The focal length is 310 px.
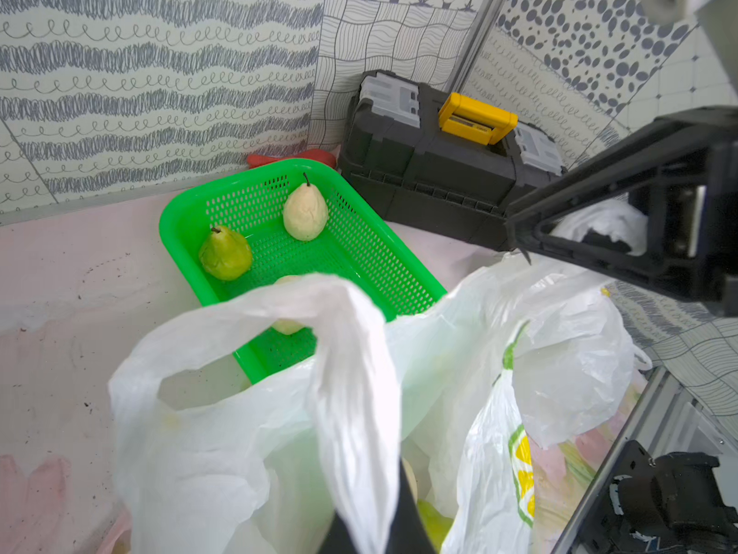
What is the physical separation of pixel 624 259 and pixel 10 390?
543 millimetres

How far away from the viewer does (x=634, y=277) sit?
13.6 centimetres

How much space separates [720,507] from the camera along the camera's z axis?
0.32 metres

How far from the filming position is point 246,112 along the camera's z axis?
52.7cm

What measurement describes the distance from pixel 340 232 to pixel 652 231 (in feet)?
1.43

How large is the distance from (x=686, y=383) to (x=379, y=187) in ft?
2.29

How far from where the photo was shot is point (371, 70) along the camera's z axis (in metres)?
0.55

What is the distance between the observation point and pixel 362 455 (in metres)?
0.08

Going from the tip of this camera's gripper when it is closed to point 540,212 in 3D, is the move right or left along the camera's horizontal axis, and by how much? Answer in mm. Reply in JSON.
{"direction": "right", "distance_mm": 82}

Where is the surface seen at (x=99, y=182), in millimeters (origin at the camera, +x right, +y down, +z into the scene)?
(-412, -136, 483)

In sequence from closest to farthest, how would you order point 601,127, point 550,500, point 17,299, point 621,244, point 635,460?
point 621,244
point 17,299
point 550,500
point 635,460
point 601,127

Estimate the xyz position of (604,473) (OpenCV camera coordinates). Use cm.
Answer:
(35.5, 27.6, 46.4)

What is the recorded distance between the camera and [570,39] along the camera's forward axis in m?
0.56

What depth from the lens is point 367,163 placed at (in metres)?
0.50

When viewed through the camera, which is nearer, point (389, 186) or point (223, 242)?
point (223, 242)

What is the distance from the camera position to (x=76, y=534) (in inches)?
11.76

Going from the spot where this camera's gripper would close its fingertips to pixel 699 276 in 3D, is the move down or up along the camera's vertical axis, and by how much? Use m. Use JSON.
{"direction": "up", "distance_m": 0.048}

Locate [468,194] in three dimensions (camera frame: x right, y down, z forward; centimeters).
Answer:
(17.6, -13.7, 54.1)

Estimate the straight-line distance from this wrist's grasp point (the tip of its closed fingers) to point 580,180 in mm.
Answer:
142

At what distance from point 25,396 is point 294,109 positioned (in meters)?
0.52

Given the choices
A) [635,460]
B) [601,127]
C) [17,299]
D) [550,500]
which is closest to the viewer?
[17,299]

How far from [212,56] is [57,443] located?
472 millimetres

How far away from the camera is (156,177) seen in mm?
527

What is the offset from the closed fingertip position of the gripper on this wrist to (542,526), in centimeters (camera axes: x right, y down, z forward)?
(22.4, 25.5, 31.0)

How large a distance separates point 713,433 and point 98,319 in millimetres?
1004

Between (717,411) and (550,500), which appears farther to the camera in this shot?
(717,411)

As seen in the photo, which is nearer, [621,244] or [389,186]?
[621,244]
